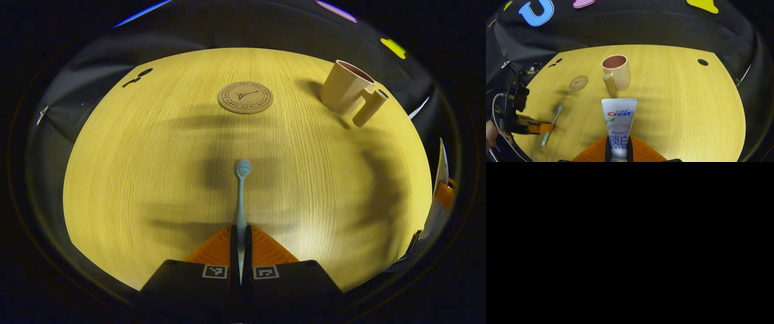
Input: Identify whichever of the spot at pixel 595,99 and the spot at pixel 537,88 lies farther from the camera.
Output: the spot at pixel 537,88
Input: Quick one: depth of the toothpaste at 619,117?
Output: 118 millimeters
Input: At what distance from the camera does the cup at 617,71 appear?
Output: 295 millimeters
